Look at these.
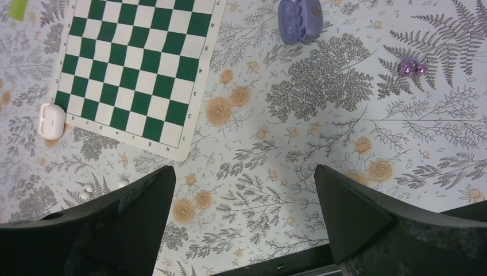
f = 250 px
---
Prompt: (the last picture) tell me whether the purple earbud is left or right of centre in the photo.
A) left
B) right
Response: B) right

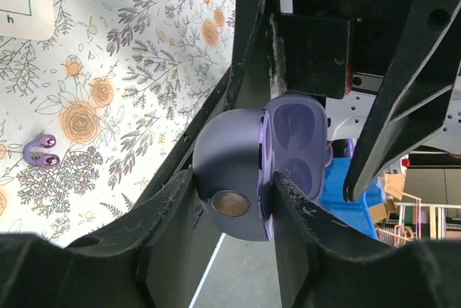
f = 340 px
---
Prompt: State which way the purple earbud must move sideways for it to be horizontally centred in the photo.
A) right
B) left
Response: A) right

